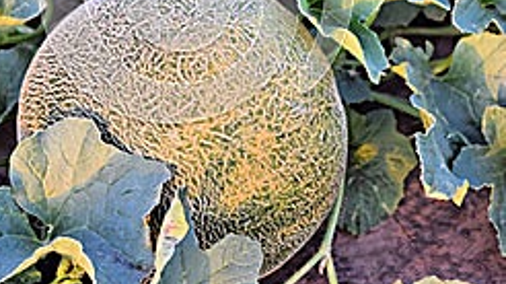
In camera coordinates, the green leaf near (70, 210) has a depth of 97.7cm.
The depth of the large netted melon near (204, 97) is 98.8cm.
